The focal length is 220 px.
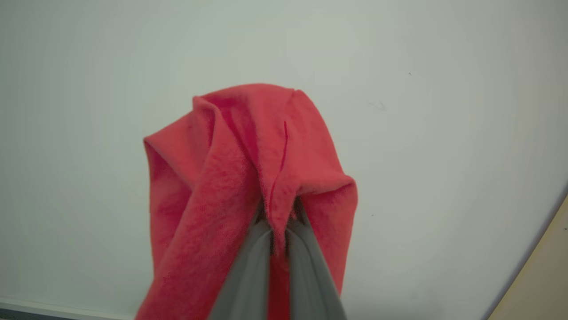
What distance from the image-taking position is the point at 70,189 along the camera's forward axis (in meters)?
0.482

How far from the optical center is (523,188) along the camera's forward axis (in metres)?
0.615

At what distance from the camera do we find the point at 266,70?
466 mm

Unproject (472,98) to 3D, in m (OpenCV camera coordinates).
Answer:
(0.462, -0.192, 0.505)

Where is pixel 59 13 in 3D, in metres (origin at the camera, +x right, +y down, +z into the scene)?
(-0.450, -0.330, 0.397)

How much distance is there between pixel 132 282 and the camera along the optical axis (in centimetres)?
55.8

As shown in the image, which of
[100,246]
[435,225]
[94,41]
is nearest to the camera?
[94,41]

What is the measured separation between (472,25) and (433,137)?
264 millimetres

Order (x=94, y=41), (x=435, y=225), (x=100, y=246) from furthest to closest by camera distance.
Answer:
(x=435, y=225), (x=100, y=246), (x=94, y=41)

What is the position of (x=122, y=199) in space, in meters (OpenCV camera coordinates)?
(-0.379, 0.053, 0.502)

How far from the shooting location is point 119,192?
497mm

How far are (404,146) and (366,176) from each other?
12.2cm

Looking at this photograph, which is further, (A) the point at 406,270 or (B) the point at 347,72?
(A) the point at 406,270

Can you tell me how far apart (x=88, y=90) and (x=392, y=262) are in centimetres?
87.6

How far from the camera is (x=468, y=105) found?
51.0cm

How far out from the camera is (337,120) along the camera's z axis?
1.660 feet

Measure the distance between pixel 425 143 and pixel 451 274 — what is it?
459 mm

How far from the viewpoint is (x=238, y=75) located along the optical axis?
0.464 m

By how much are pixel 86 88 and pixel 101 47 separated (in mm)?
90

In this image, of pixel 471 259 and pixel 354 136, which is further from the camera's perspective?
pixel 471 259

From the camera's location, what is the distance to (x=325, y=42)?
460 millimetres

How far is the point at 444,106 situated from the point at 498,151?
0.235m

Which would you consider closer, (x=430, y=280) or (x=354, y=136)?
(x=354, y=136)
